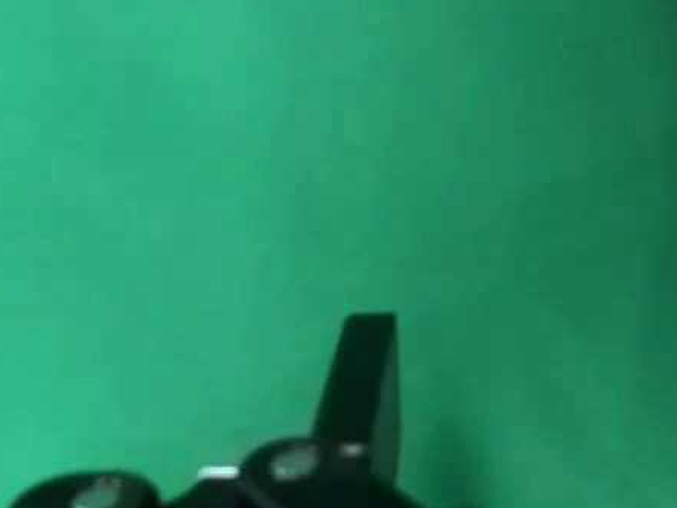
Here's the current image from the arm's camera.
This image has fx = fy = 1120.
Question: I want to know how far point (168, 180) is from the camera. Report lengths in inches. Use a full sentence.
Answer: The camera is separated from point (168, 180) by 8.9 in.

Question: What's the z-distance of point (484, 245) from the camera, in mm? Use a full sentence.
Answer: In this image, the depth of point (484, 245) is roughly 219 mm.

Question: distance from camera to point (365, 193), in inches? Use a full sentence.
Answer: The distance from the camera to point (365, 193) is 8.7 in.

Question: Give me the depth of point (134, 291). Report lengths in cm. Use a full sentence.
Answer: Point (134, 291) sits 23.1 cm from the camera.

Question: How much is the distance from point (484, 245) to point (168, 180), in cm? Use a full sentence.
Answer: A straight line from point (484, 245) to point (168, 180) would be 6.4 cm long.

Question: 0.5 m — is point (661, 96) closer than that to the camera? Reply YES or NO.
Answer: YES

